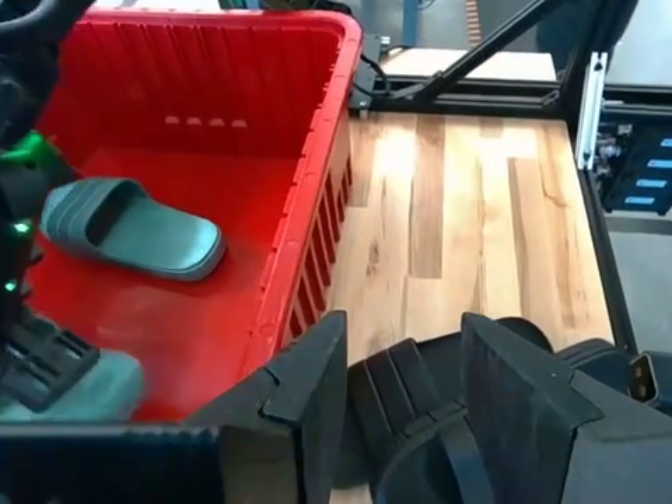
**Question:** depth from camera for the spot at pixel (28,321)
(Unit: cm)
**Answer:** 30.0cm

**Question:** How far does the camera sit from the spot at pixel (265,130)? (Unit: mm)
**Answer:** 647mm

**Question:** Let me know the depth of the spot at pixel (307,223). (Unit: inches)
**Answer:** 12.9in

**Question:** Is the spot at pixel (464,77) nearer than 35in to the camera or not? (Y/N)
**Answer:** Y

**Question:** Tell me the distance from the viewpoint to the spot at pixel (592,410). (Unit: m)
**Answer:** 0.059m

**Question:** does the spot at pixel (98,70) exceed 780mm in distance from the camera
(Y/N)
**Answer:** N

